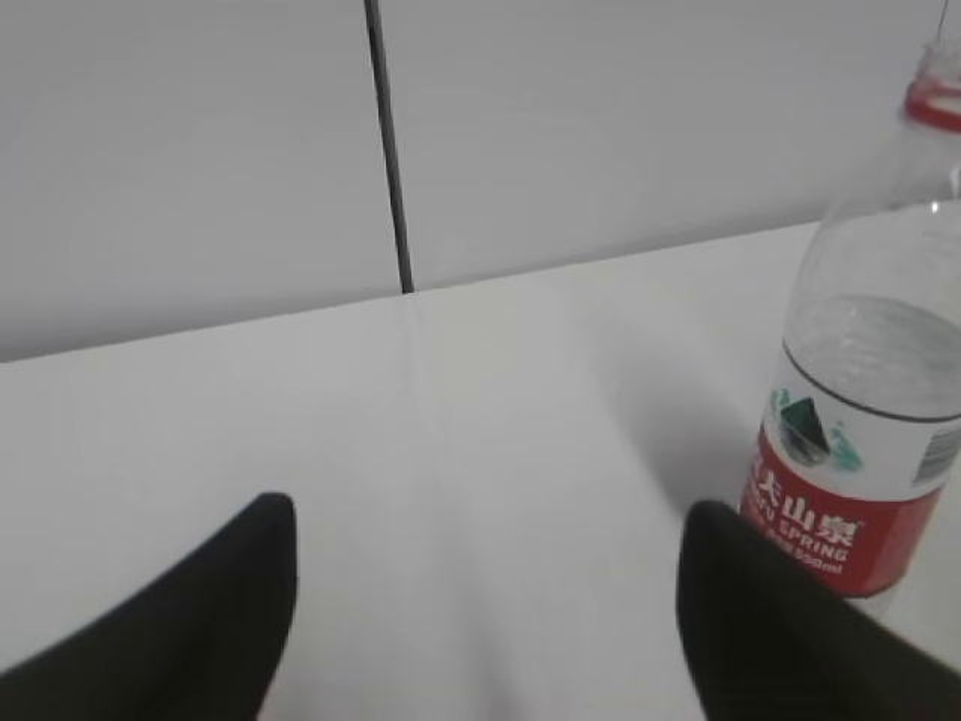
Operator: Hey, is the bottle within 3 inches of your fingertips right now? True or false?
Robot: False
